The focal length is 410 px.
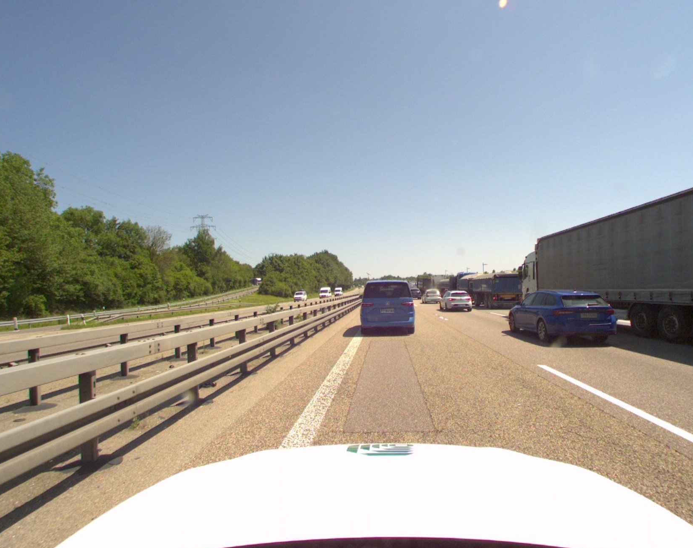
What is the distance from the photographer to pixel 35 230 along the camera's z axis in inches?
1621

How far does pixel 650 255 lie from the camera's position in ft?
36.8

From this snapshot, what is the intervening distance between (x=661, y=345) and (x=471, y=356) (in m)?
5.30

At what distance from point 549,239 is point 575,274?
3.14 metres

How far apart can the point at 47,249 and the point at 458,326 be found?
42791 millimetres

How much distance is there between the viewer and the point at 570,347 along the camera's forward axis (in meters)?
9.95

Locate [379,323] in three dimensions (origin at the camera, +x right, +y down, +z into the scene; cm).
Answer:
(110, 163, 1330)

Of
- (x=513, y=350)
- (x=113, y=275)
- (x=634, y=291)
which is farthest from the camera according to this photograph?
(x=113, y=275)

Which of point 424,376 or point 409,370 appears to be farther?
point 409,370

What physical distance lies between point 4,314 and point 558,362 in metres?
49.1

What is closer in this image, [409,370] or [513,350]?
[409,370]

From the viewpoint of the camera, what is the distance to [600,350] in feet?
30.3

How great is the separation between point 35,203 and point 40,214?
3.36ft

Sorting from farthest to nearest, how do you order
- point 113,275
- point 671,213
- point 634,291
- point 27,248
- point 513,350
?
point 113,275
point 27,248
point 634,291
point 671,213
point 513,350

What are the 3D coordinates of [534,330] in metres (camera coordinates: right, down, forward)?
(5.59, 1.65, 11.70)

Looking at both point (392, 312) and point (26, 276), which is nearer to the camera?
point (392, 312)

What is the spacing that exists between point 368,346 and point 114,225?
69.1m

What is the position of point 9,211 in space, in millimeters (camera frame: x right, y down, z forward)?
(-30901, -5615, 40362)

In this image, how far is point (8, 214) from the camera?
129 ft

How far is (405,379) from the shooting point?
6725 millimetres

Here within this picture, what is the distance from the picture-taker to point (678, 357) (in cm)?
814

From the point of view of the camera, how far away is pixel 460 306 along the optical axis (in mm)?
26464

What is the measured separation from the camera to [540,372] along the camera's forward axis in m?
6.93
